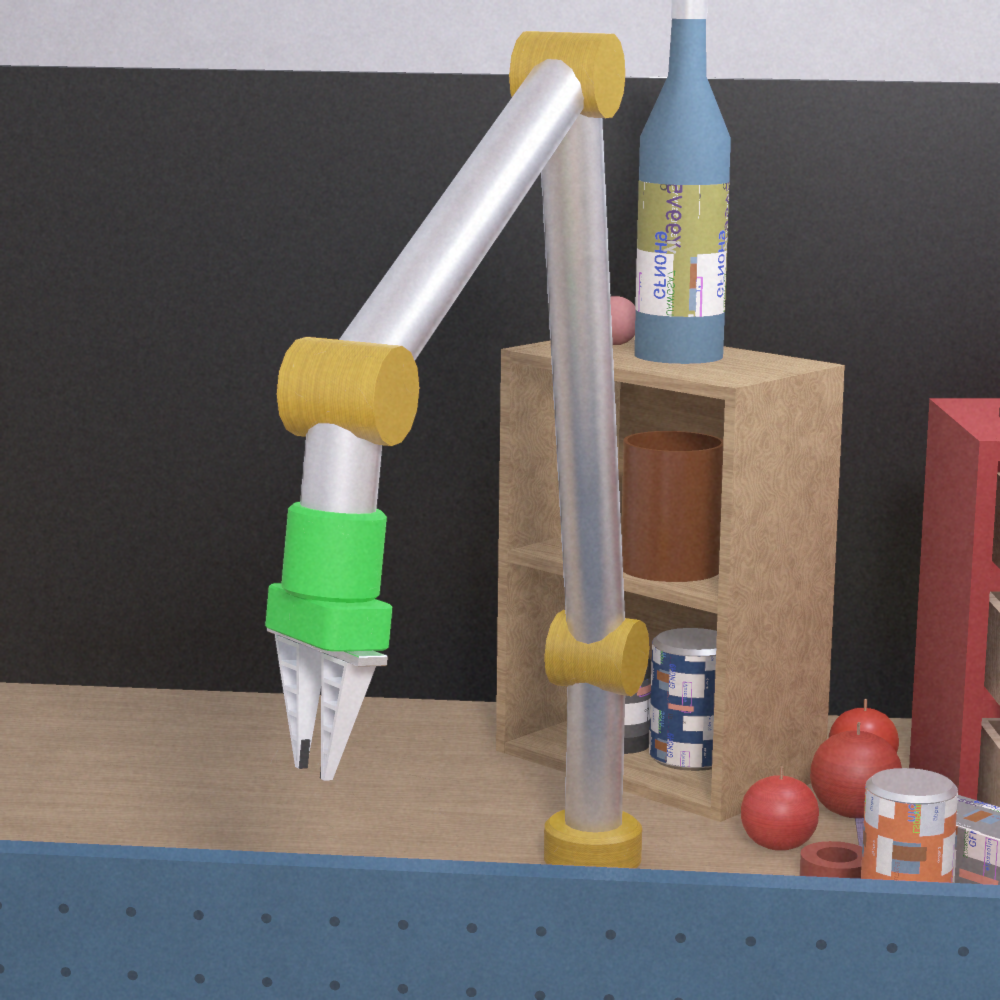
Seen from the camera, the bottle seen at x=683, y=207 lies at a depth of one hundred ninety-seven centimetres.
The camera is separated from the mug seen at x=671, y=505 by one hundred ninety-eight centimetres.
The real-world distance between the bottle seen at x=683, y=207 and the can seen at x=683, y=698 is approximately forty-two centimetres.
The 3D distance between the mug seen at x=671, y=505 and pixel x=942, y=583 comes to twenty-three centimetres.
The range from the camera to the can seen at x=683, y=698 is two hundred five centimetres.
